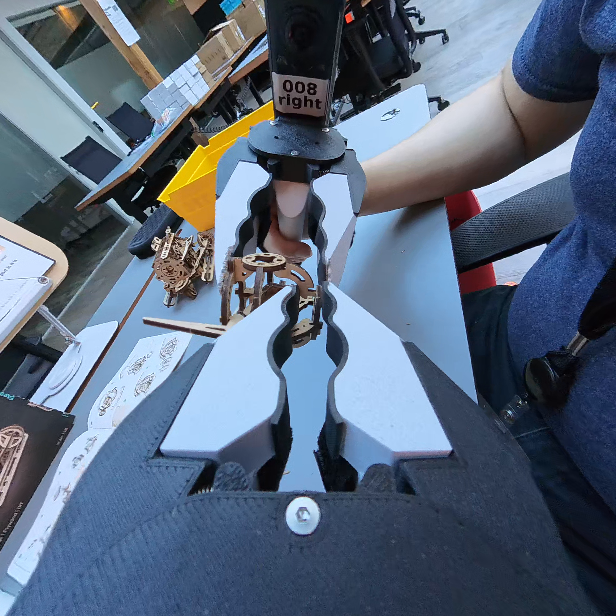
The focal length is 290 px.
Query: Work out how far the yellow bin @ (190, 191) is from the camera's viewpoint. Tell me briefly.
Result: 55 centimeters, roughly.
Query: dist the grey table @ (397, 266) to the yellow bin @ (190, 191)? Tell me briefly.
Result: Roughly 43 centimeters in a straight line.
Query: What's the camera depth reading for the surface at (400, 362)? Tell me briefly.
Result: Estimated at 9 centimeters.
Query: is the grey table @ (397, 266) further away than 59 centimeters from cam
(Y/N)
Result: N
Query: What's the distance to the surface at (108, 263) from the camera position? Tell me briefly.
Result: The surface at (108, 263) sits about 393 centimeters away.
